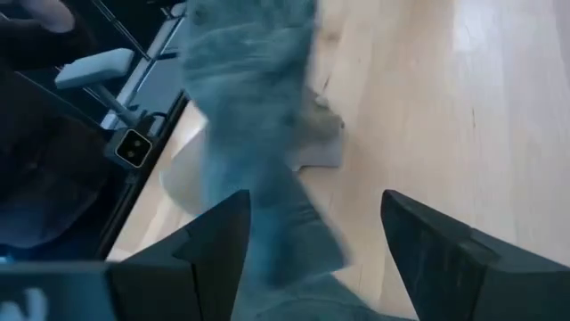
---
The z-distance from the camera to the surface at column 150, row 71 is 239.0 centimeters.
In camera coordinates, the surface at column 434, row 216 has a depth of 8.1 centimeters.
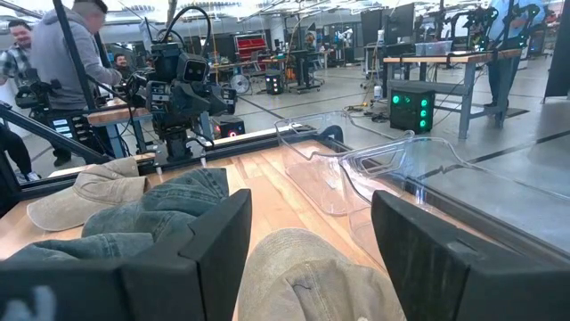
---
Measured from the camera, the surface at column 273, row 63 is 479.8 centimeters away.
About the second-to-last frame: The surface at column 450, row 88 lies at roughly 30.9 centimeters from the camera.
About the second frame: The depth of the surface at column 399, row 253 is 8.6 centimeters.
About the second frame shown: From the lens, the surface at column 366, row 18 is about 344.8 centimeters away.
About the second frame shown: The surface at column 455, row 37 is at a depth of 278.9 centimeters.
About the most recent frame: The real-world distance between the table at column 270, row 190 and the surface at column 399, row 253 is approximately 47.3 centimeters.
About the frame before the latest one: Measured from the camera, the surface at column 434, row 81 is 32.1 centimeters away.
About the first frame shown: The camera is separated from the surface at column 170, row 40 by 263.1 centimeters.
